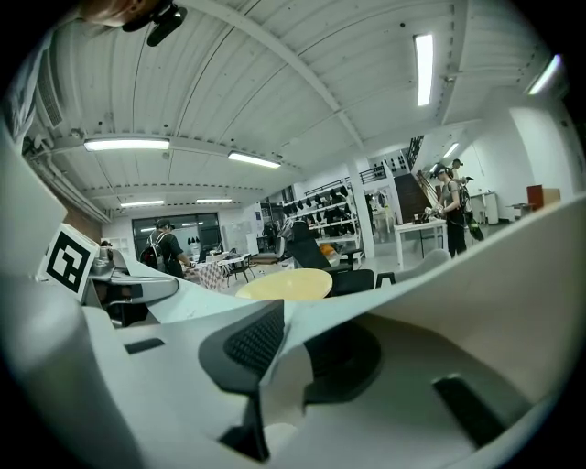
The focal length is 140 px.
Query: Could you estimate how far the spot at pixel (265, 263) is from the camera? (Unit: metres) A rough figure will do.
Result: 4.78 m.
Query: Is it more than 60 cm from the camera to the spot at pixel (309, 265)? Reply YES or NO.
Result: YES.
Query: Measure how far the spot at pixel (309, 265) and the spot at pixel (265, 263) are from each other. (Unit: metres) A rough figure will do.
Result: 3.72 m.
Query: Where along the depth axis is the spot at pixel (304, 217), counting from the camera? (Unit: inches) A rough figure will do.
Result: 145 in.
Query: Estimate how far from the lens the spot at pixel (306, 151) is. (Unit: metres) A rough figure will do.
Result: 3.12 m.
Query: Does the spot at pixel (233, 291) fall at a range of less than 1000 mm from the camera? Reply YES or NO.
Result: NO.
